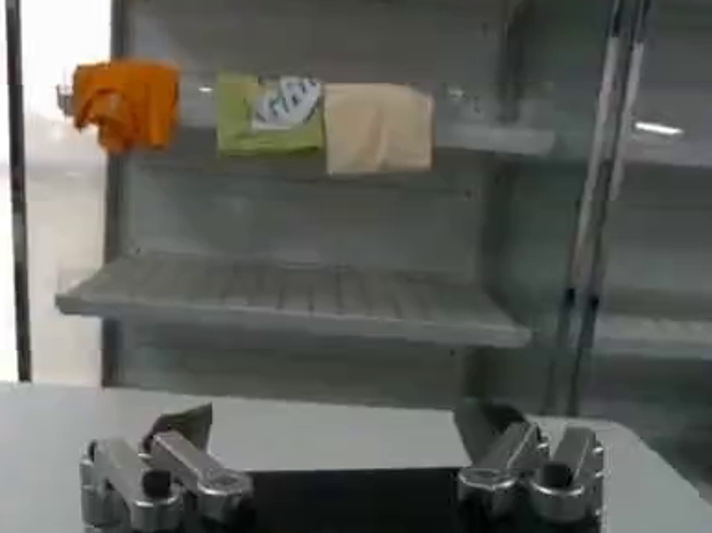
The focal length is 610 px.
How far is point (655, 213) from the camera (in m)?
1.430
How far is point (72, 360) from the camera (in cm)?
154.5
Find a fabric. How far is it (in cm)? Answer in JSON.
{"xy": [379, 115], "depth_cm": 107.1}
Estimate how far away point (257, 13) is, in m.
1.394
